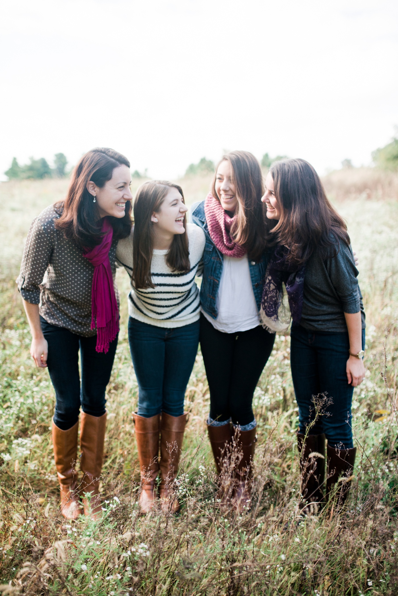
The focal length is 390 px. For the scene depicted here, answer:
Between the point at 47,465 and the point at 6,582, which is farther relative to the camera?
the point at 47,465

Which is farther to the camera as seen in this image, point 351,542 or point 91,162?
point 91,162

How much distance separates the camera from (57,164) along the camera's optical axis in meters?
25.0

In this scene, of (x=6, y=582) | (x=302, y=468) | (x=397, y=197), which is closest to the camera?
(x=6, y=582)

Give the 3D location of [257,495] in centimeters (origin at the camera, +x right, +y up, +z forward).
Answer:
(37, -126, 248)

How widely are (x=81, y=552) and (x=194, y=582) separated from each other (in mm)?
499

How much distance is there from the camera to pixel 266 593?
5.17 ft

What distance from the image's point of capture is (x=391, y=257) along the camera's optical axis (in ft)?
20.0

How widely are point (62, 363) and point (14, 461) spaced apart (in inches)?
32.3

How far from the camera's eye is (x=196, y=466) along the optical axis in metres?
2.56

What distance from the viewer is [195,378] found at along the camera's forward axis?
352 cm

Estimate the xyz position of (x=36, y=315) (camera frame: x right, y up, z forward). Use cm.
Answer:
(-96, -10, 231)

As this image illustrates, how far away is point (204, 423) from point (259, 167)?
1915 mm

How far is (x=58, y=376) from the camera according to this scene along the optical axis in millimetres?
2375

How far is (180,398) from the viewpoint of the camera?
2.63m

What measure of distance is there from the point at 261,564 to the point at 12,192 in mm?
13989

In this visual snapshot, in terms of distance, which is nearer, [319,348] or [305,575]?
[305,575]

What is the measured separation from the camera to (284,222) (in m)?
2.21

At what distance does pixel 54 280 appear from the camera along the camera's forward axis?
92.2 inches

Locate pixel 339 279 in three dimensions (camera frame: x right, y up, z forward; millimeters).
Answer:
(760, 100, 2113)

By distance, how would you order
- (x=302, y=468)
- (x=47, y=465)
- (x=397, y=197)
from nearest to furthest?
(x=302, y=468) < (x=47, y=465) < (x=397, y=197)

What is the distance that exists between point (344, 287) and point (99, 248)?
1.40 metres

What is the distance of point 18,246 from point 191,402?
506cm
